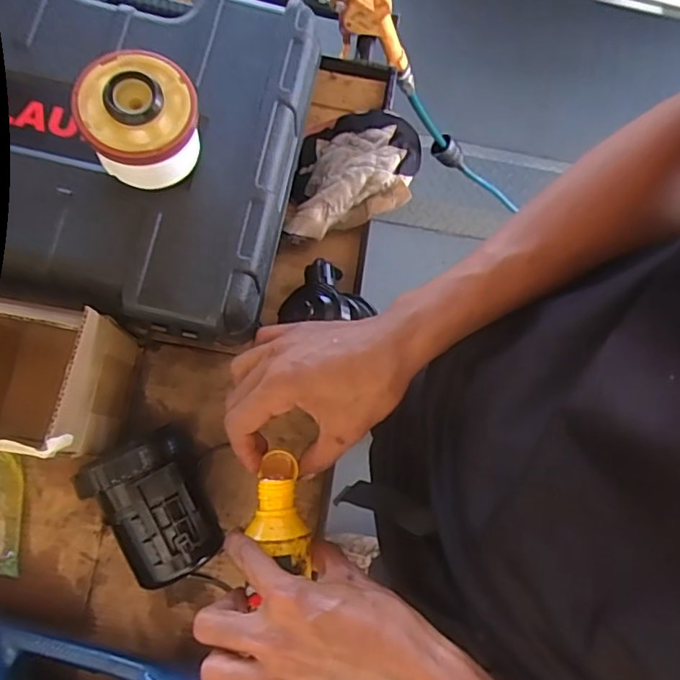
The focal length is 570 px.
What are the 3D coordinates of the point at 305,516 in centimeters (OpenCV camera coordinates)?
(-3.3, 16.9, 54.4)

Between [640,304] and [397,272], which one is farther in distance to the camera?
[397,272]

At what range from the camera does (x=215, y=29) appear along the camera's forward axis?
473 mm

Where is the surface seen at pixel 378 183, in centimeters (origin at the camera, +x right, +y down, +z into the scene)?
(3.7, -15.1, 54.7)

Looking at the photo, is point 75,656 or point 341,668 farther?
point 75,656

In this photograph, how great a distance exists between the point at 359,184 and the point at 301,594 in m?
0.366

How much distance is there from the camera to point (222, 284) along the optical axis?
1.434ft

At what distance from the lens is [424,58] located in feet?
5.613

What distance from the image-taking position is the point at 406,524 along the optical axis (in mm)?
413

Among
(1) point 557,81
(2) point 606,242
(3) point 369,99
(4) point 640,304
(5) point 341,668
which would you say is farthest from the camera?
(1) point 557,81

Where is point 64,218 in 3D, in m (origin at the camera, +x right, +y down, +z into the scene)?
(-0.210, -0.093, 0.433)

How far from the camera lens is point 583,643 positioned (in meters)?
0.270

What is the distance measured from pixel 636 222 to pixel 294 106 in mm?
283

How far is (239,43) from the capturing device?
481 millimetres

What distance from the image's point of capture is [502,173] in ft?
4.923

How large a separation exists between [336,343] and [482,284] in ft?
0.352

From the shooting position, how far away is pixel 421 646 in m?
0.336

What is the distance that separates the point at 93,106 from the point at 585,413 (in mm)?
366

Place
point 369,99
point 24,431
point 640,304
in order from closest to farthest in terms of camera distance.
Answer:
point 640,304, point 24,431, point 369,99

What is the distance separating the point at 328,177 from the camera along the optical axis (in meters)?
0.560

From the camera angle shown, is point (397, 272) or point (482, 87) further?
point (482, 87)

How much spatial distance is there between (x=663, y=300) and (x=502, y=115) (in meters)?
1.742

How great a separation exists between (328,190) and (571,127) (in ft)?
5.071
